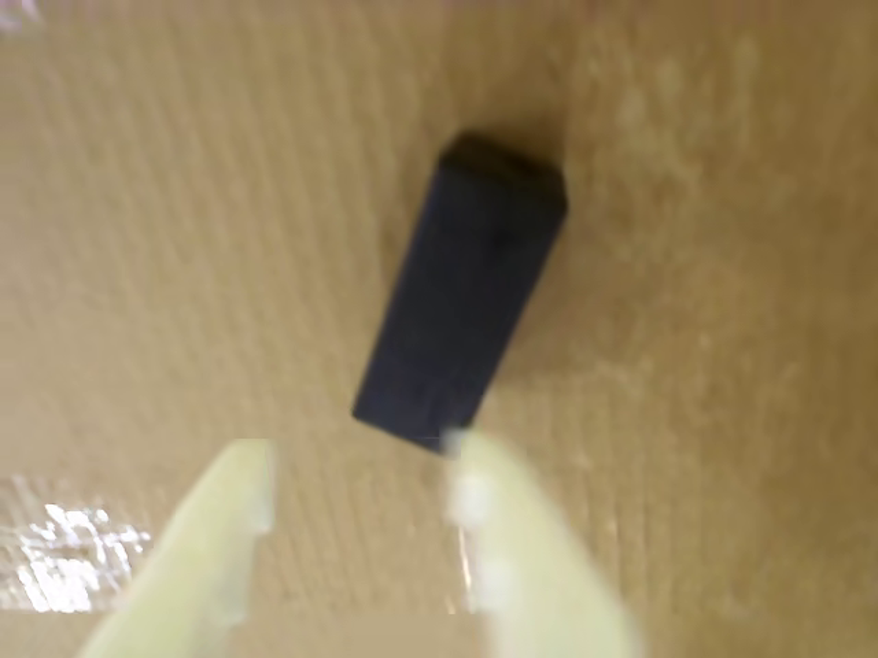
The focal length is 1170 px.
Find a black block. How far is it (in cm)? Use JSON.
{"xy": [495, 209], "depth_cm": 12.8}
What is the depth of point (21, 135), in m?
0.15
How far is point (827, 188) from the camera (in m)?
0.14
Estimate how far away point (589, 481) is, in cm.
16.1
